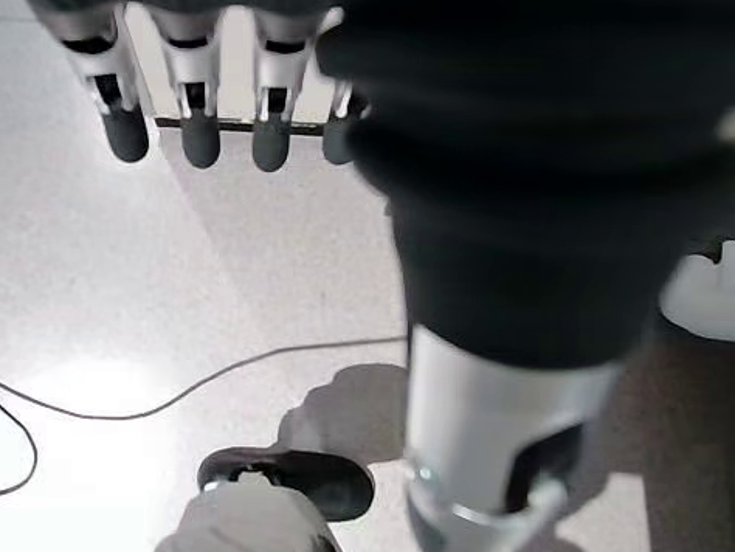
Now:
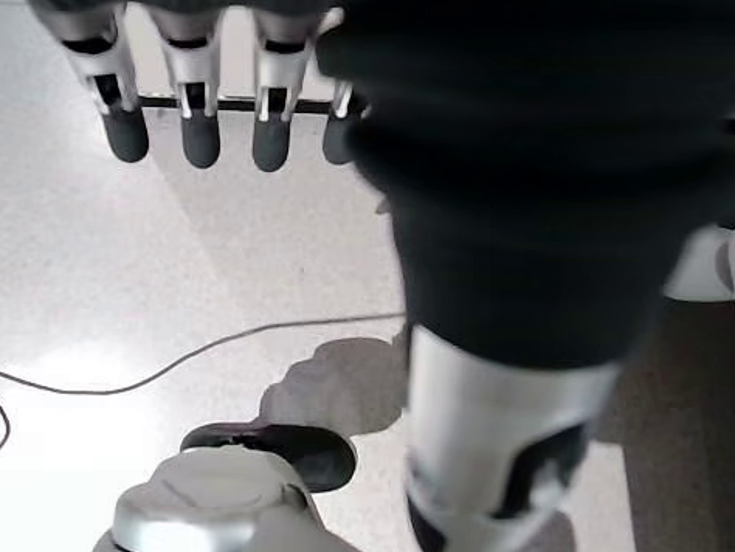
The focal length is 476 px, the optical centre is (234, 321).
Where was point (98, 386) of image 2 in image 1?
[121, 411]
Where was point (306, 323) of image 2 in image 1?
[324, 346]
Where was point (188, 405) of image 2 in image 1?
[208, 429]
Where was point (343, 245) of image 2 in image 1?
[365, 272]
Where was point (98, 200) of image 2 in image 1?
[122, 221]
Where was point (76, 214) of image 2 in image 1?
[101, 234]
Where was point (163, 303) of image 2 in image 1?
[185, 324]
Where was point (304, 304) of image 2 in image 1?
[325, 330]
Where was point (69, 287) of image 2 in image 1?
[92, 306]
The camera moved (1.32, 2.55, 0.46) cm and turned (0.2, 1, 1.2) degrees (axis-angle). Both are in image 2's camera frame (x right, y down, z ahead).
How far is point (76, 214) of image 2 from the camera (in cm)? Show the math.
Same point in image 1: (101, 234)
Lens distortion: small
Without the rotation = (101, 234) rotated by (-0.2, -1, -1.2) degrees = (90, 238)
Disparity in y = 238 - 214 = 24 px
Pixels from centre = 238 - 321 = -83 px
Depth = (focal length * move down - pixels from centre * move ahead) / disparity = (476 * 2.55 - (-83) * 0.46) / 24 = (1213.8 - (-38.18)) / 24 = 1251.98 / 24 = 52.2 cm
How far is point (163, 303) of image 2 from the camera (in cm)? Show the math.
Same point in image 1: (185, 324)
Lens distortion: small
Without the rotation = (185, 324) rotated by (-0.2, -1, -1.2) degrees = (177, 327)
Disparity in y = 327 - 303 = 24 px
Pixels from centre = 327 - 321 = 6 px
Depth = (focal length * move down - pixels from centre * move ahead) / disparity = (476 * 2.55 - 6 * 0.46) / 24 = (1213.8 - 2.76) / 24 = 1211.04 / 24 = 50.5 cm
